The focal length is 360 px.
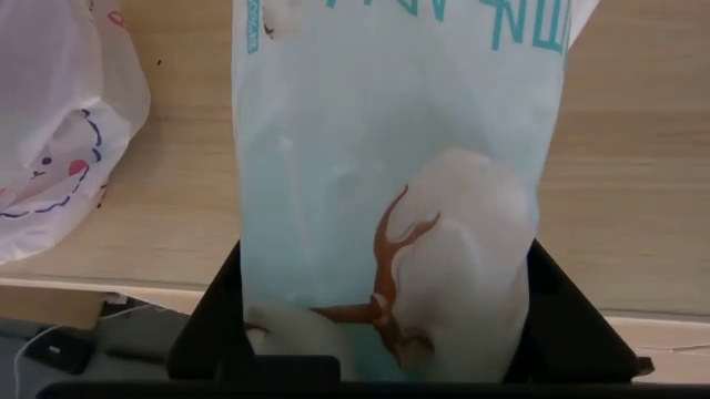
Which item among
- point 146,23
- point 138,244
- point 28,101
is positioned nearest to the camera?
point 28,101

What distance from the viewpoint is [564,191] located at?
235mm

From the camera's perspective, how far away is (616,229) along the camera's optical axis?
221mm

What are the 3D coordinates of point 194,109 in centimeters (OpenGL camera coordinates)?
(-12.6, 7.0, -28.7)

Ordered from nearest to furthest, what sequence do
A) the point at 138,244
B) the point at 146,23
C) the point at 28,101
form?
the point at 28,101 → the point at 138,244 → the point at 146,23

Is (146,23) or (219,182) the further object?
(146,23)

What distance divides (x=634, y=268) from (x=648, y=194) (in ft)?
0.174

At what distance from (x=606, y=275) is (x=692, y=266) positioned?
0.163 feet

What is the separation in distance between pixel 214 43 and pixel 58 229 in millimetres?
189

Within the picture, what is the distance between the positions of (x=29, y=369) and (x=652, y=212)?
4.754 ft

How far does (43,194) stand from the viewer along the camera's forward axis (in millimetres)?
226

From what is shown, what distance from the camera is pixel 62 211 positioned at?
230mm

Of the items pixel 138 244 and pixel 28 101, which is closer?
pixel 28 101

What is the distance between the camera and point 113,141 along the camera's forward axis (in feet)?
0.751

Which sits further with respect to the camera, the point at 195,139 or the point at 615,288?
the point at 195,139

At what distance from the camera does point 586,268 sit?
212 mm

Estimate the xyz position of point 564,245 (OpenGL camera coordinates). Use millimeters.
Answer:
(126, -28, -219)

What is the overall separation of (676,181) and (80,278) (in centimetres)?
38.5

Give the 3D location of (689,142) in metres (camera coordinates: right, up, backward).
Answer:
(0.223, 0.037, -0.243)

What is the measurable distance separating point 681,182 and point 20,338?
1.510 m

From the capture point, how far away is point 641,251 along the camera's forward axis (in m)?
0.215

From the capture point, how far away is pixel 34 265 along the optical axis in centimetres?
23.8

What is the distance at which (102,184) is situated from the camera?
0.254 meters
